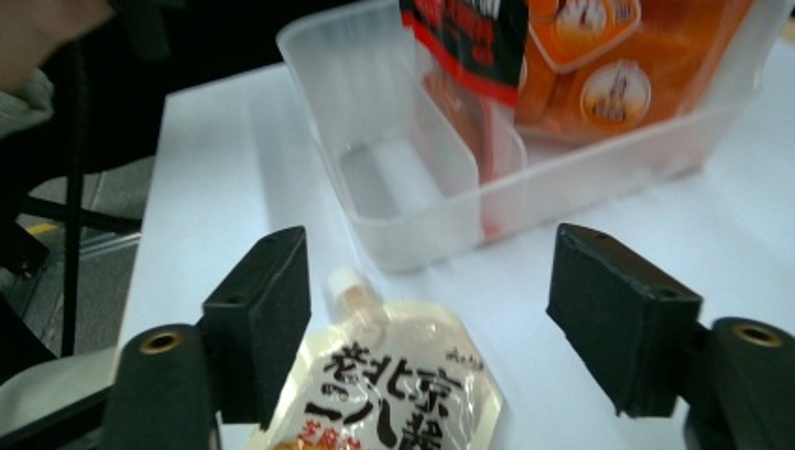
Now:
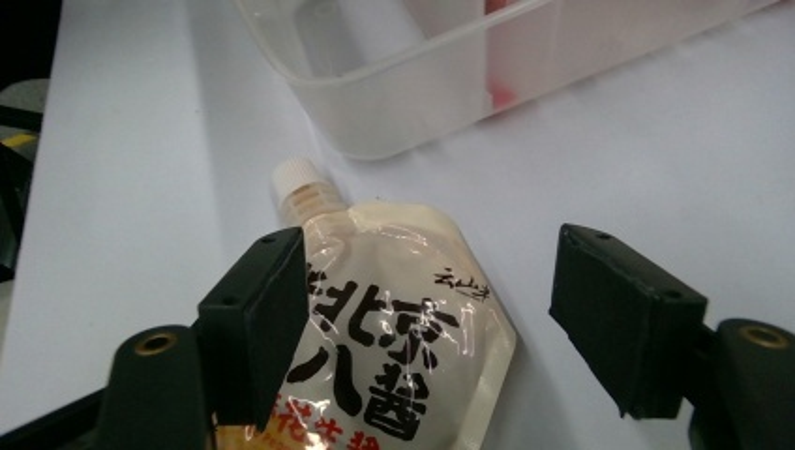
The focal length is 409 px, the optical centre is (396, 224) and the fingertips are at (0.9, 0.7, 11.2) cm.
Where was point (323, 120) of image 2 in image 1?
[370, 244]
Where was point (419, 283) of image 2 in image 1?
[435, 358]
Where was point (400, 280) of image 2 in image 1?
[421, 355]
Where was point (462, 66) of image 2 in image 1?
[464, 214]
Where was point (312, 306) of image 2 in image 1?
[359, 372]
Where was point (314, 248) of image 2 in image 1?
[359, 332]
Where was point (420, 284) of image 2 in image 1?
[436, 358]
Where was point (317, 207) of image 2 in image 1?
[362, 302]
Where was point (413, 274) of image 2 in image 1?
[430, 352]
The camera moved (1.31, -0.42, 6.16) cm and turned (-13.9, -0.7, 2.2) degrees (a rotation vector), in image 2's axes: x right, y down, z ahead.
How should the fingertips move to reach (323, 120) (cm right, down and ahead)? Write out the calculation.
In image 1: (370, 244)
Lens distortion: small
With the camera's turn undone = (370, 244) rotated by (13.9, 0.7, -2.2) degrees = (373, 145)
Parallax in x = 373 - 323 = 50 px
Pixels from centre = 373 - 396 = -23 px
Depth = (focal length × move right - pixels from centre × move ahead) / parallax = (409 × 1.31 - (-23) × 6.16) / 50 = (535.79 - (-141.68)) / 50 = 677.47 / 50 = 13.5 cm
Right of the camera = (x - centre x) × depth / focal length = (323 - 396) × 13.5 / 409 = -2.4 cm
Down from the camera = (y - centre y) × depth / focal length = (120 - 224) × 13.5 / 409 = -3.4 cm
From the fingertips = (right, down, depth) - fingertips = (-2.4, -3.4, 13.5) - (0.9, 0.7, 11.2) = (-3.3, -4.1, 2.3) cm
Between the fingers? no
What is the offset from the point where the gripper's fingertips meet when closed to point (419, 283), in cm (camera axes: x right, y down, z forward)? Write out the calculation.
In image 1: (435, 358)
Lens distortion: small
With the camera's turn undone = (435, 358) rotated by (13.9, 0.7, -2.2) degrees = (441, 253)
Parallax in y = 253 - 283 = -30 px
Pixels from centre = 253 - 224 = 29 px
Depth = (focal length × move down - pixels from centre × move ahead) / parallax = (409 × (-0.42) - 29 × 6.16) / (-30) = (-171.78 - 178.64) / (-30) = -350.42 / (-30) = 11.7 cm
Right of the camera = (x - centre x) × depth / focal length = (419 - 396) × 11.7 / 409 = 0.7 cm
Down from the camera = (y - centre y) × depth / focal length = (283 - 224) × 11.7 / 409 = 1.7 cm
From the fingertips = (right, down, depth) - fingertips = (0.7, 1.7, 11.7) - (0.9, 0.7, 11.2) = (-0.2, 1.0, 0.5) cm
Between the fingers? maybe
